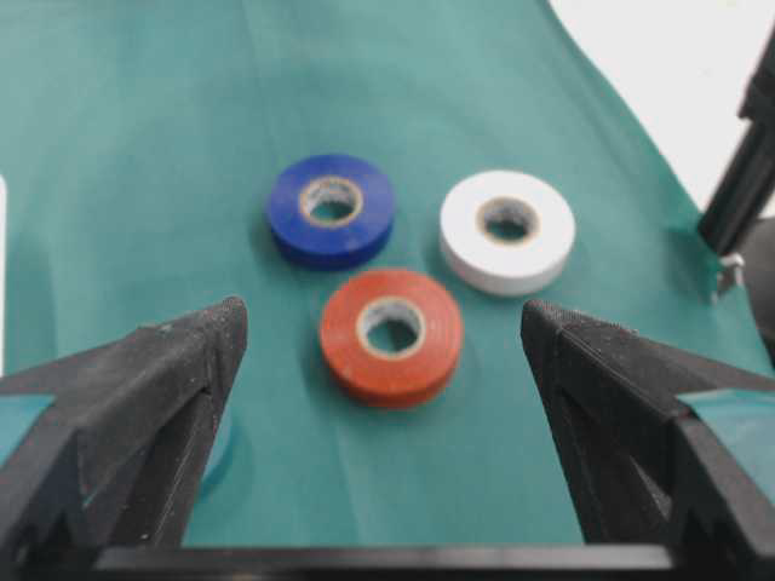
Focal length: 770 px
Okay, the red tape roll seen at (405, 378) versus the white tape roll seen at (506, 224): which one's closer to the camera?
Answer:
The red tape roll
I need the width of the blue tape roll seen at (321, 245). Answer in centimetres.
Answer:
Roughly 7.4 cm
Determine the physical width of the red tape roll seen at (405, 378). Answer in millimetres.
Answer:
Roughly 74 mm
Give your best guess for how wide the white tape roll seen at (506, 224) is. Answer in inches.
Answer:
Roughly 3.0 in
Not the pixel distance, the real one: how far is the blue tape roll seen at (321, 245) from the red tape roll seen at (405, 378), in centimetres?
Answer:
Roughly 9.7 cm
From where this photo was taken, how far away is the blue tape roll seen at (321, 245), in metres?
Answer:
Roughly 0.437 m
